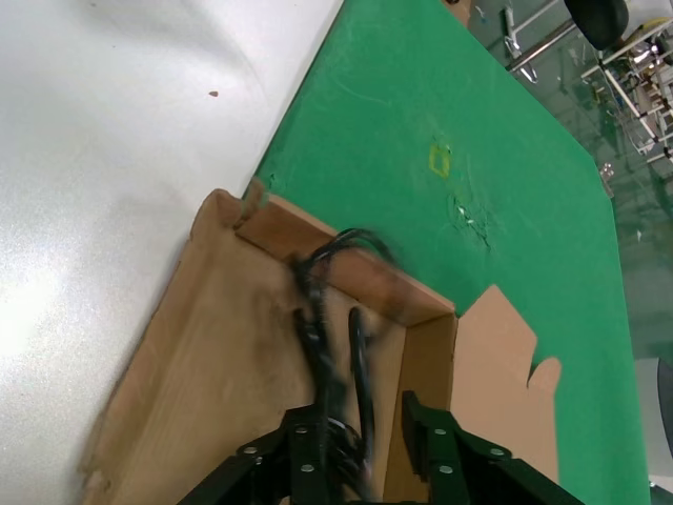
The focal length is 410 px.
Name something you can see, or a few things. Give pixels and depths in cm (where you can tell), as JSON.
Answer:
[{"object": "box wall", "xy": [347, 268], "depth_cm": 30.0}, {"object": "blurred cord", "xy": [327, 317]}]

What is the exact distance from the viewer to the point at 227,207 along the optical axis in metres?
0.258

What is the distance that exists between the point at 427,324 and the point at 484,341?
52mm

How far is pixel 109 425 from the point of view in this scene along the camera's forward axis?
17.9cm

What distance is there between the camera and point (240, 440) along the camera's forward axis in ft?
0.821

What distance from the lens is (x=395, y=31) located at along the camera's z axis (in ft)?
1.668

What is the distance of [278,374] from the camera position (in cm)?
27.8

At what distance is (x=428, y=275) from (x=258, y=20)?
0.290 metres

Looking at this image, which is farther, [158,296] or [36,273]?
[158,296]

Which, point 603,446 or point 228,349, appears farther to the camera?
point 603,446

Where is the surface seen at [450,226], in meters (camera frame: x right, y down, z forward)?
(0.121, -0.031, 0.446)

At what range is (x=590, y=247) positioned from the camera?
2.093ft

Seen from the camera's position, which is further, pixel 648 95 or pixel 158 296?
pixel 648 95

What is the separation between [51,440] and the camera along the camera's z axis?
8.06 inches

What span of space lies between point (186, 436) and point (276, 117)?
25.8 cm

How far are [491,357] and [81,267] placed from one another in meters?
0.318

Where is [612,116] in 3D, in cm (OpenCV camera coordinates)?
(259.7, -131.6, 386.5)

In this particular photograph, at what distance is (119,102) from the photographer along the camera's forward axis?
281 millimetres
